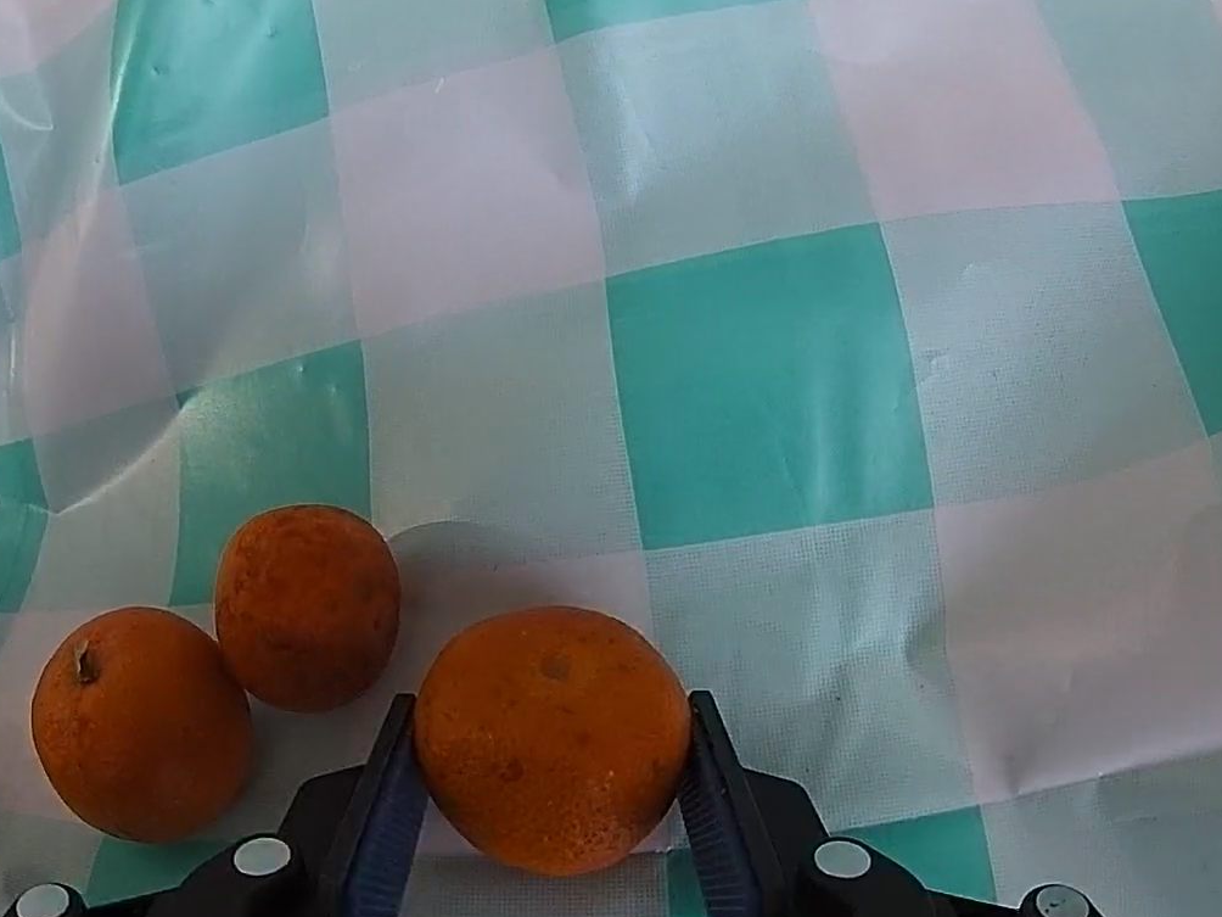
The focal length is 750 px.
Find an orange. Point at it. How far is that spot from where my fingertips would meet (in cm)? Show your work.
Where the fingertips would meet: at (559, 740), depth ≈ 12.9 cm
Orange: at (550, 722), depth ≈ 9.9 cm
Forward = object depth − fingertip depth = 9.9 − 12.9 = -3.0 cm
Right of the fingertips ≈ -0.1 cm
Down from the fingertips ≈ -1.1 cm
Distance = √(forward² + right² + down²) = √((-3.0)² + (-0.1)² + (-1.1)²) = 3.2 cm
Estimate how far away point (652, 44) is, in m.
0.134
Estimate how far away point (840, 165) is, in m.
0.130
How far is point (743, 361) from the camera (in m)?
0.137
